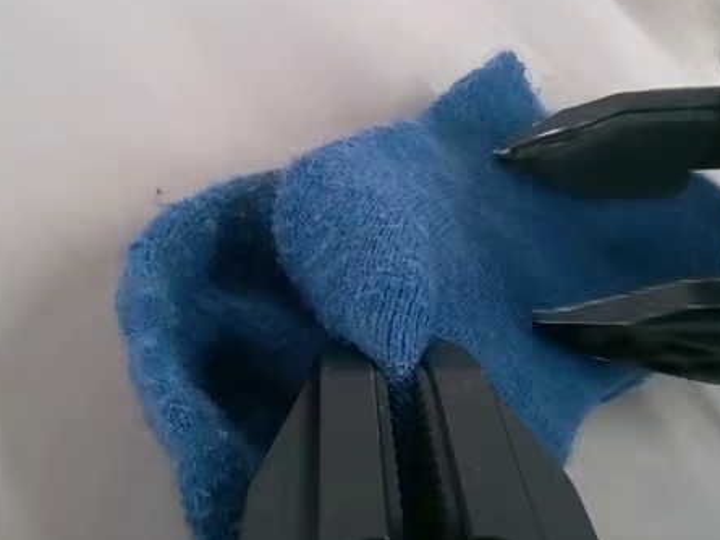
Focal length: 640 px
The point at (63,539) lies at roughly 0.090 m from the camera.
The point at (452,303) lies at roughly 0.129 m from the camera.
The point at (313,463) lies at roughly 0.065 m from the camera.
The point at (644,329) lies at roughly 0.133 m from the camera.
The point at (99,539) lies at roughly 0.092 m from the camera.
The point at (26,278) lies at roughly 0.107 m from the camera.
